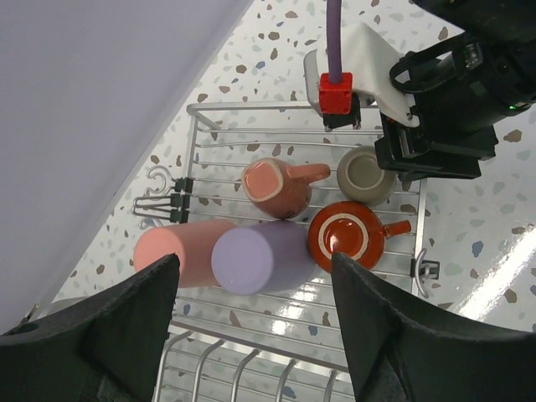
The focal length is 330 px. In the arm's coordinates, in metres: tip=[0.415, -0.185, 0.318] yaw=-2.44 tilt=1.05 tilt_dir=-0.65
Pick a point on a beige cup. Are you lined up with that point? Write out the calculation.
Beige cup: pixel (367, 184)
Going straight down, the gripper lands at: (342, 258)
Error right in the picture ≈ 0.041 m
Error up in the picture ≈ 0.074 m
Picture right, in the arm's axes = (cos(yaw), sin(yaw)) = (cos(-2.44), sin(-2.44)) = (-0.764, -0.645)
Picture up, in the arm's axes = (-sin(yaw), cos(yaw)) = (0.645, -0.764)
Move = error right · picture right + error up · picture up = 0.041 · (-0.764, -0.645) + 0.074 · (0.645, -0.764) = (0.016, -0.083) m
Goal = tip + move = (0.415, -0.185) + (0.016, -0.083) = (0.431, -0.268) m
Distance to move = √(0.016² + (-0.083)²) = 0.085 m
Lined up (within 0.02 m)? 0.085 ≥ 0.02, so no
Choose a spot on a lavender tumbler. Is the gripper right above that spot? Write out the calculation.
Lavender tumbler: pixel (261, 257)
Going straight down, the gripper lands at: (342, 258)
Error right in the picture ≈ -0.046 m
Error up in the picture ≈ 0.000 m
Picture right, in the arm's axes = (cos(yaw), sin(yaw)) = (cos(-2.44), sin(-2.44)) = (-0.764, -0.645)
Picture up, in the arm's axes = (-sin(yaw), cos(yaw)) = (0.645, -0.764)
Move = error right · picture right + error up · picture up = -0.046 · (-0.764, -0.645) + 0.000 · (0.645, -0.764) = (0.035, 0.030) m
Goal = tip + move = (0.415, -0.185) + (0.035, 0.030) = (0.450, -0.155) m
Distance to move = √(0.035² + 0.030²) = 0.046 m
Lined up (within 0.02 m)? 0.046 ≥ 0.02, so no
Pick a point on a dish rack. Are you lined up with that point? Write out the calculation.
Dish rack: pixel (214, 342)
Going straight down, the gripper lands at: (342, 258)
Error right in the picture ≈ -0.072 m
Error up in the picture ≈ -0.065 m
Picture right, in the arm's axes = (cos(yaw), sin(yaw)) = (cos(-2.44), sin(-2.44)) = (-0.764, -0.645)
Picture up, in the arm's axes = (-sin(yaw), cos(yaw)) = (0.645, -0.764)
Move = error right · picture right + error up · picture up = -0.072 · (-0.764, -0.645) + (-0.065) · (0.645, -0.764) = (0.013, 0.096) m
Goal = tip + move = (0.415, -0.185) + (0.013, 0.096) = (0.428, -0.089) m
Distance to move = √(0.013² + 0.096²) = 0.097 m
Lined up (within 0.02 m)? 0.097 ≥ 0.02, so no
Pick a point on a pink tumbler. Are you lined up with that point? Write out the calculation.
Pink tumbler: pixel (193, 240)
Going straight down, the gripper lands at: (342, 258)
Error right in the picture ≈ -0.125 m
Error up in the picture ≈ 0.016 m
Picture right, in the arm's axes = (cos(yaw), sin(yaw)) = (cos(-2.44), sin(-2.44)) = (-0.764, -0.645)
Picture up, in the arm's axes = (-sin(yaw), cos(yaw)) = (0.645, -0.764)
Move = error right · picture right + error up · picture up = -0.125 · (-0.764, -0.645) + 0.016 · (0.645, -0.764) = (0.106, 0.068) m
Goal = tip + move = (0.415, -0.185) + (0.106, 0.068) = (0.521, -0.117) m
Distance to move = √(0.106² + 0.068²) = 0.126 m
Lined up (within 0.02 m)? 0.126 ≥ 0.02, so no
